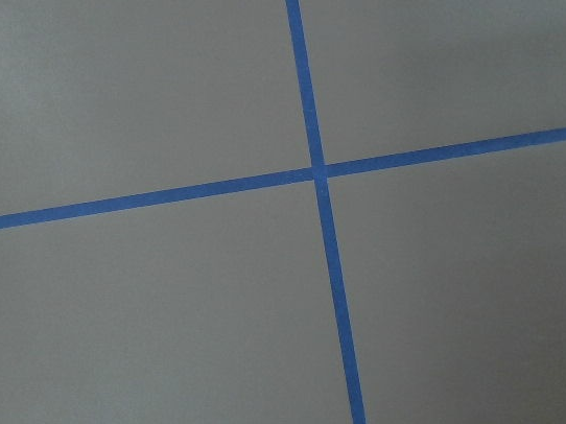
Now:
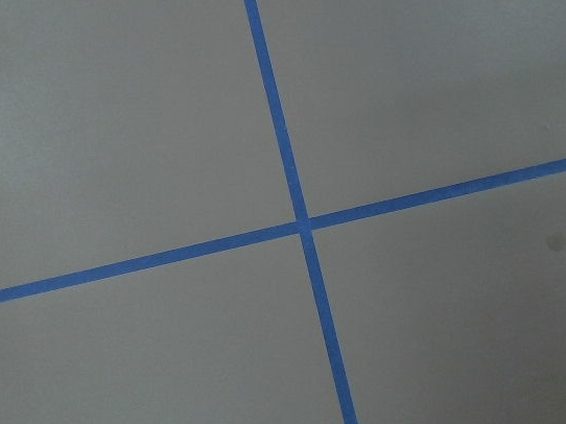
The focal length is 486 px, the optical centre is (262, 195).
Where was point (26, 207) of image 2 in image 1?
[29, 132]
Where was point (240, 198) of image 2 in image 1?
[255, 139]
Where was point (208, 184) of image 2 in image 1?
[222, 121]
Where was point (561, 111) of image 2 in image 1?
out of view
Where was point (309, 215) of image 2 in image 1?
[326, 162]
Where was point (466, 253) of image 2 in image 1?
[484, 212]
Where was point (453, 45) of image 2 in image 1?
out of view
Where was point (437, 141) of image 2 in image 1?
[466, 94]
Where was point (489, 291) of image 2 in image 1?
[504, 253]
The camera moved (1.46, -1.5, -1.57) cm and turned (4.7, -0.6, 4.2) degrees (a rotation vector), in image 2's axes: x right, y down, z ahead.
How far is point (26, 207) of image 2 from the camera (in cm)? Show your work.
Match in image 1: (29, 132)
Lens distortion: small
Without the rotation = (29, 132) rotated by (-4.7, 0.6, -4.2) degrees = (34, 189)
Parallax in y = 189 - 207 = -18 px
Pixels from centre = 189 - 195 = -6 px
Depth = (focal length * move down - pixels from centre * move ahead) / parallax = (486 * (-1.5) - (-6) * (-1.57)) / (-18) = (-729 - 9.42) / (-18) = -738.42 / (-18) = 41.0 cm
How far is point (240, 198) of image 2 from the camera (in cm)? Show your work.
Match in image 1: (255, 139)
Lens distortion: small
Without the rotation = (255, 139) rotated by (-4.7, 0.6, -4.2) degrees = (258, 180)
Parallax in x = 258 - 240 = 18 px
Pixels from centre = 258 - 262 = -4 px
Depth = (focal length * move right - pixels from centre * move ahead) / parallax = (486 * 1.46 - (-4) * (-1.57)) / 18 = (709.56 - 6.28) / 18 = 703.28 / 18 = 39.1 cm
